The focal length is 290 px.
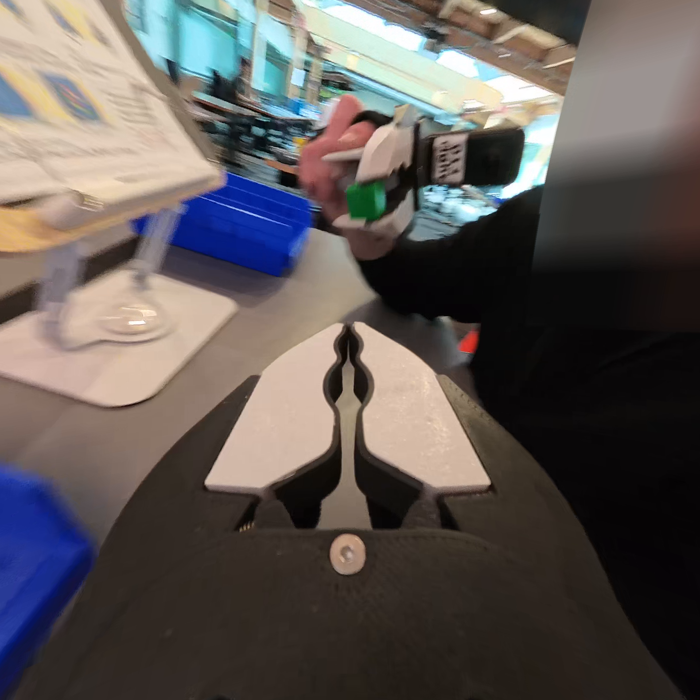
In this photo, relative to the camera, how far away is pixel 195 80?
2840 mm

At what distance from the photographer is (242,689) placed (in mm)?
37

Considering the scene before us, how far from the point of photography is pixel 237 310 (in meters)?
0.439

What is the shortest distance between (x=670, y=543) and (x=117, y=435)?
1.541 ft

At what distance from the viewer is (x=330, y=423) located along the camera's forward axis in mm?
78

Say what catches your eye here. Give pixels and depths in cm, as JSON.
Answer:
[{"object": "grey table", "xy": [288, 303], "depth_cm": 49.5}, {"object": "blue box", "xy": [234, 223], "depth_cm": 48.8}, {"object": "printed sheet", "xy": [83, 125], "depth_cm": 22.4}, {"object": "green cube", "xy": [365, 202], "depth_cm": 19.1}]

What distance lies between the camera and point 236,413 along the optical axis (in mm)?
80

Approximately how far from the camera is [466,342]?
0.578m

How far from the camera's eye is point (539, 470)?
0.217ft

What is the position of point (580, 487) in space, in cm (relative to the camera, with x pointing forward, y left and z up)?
(30.0, -23.5, -14.1)

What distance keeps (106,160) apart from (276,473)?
0.987 ft

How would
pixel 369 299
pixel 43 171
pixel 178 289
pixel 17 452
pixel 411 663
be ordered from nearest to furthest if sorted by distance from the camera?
pixel 411 663 < pixel 43 171 < pixel 17 452 < pixel 178 289 < pixel 369 299

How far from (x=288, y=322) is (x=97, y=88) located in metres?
0.297

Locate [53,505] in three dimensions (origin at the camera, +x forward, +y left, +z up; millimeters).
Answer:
(142, 144, -76)

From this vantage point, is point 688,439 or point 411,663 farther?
point 688,439

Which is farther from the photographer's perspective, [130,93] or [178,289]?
[178,289]

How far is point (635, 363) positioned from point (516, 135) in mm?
229

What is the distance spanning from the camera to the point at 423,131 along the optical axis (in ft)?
0.829
